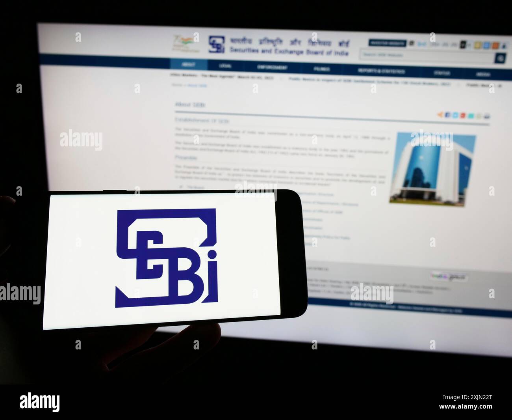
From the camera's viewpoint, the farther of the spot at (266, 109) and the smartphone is the spot at (266, 109).
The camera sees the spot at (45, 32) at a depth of 24.3 cm.
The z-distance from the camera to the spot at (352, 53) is 24.2 cm.
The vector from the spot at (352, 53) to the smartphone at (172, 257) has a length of 19.6 cm.
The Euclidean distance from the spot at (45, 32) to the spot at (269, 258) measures 23.6 cm.
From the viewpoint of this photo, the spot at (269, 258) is 19.9 cm away.
